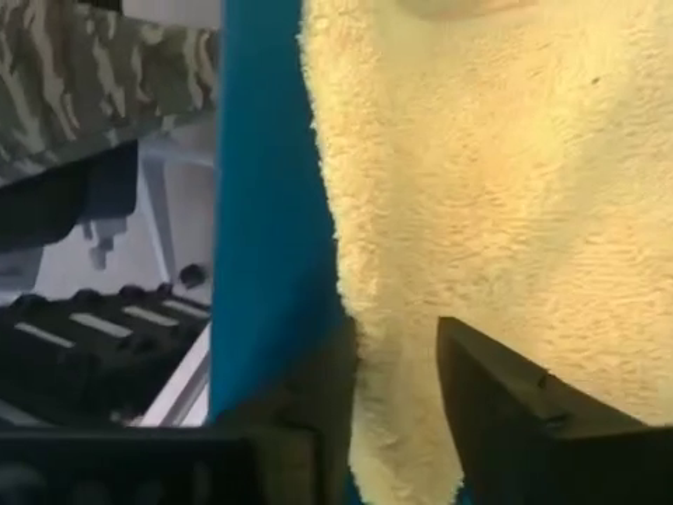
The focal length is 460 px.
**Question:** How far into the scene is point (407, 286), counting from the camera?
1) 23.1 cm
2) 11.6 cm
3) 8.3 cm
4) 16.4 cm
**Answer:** 2)

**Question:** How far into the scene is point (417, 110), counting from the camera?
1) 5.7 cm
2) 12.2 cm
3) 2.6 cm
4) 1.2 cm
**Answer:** 2)

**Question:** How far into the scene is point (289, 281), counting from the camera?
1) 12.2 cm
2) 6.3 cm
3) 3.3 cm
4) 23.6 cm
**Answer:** 1)

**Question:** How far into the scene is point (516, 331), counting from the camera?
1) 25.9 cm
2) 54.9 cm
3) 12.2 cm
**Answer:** 3)

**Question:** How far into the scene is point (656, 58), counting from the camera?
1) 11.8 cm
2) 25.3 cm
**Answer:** 1)

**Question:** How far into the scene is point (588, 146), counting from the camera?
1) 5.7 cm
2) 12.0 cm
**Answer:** 2)

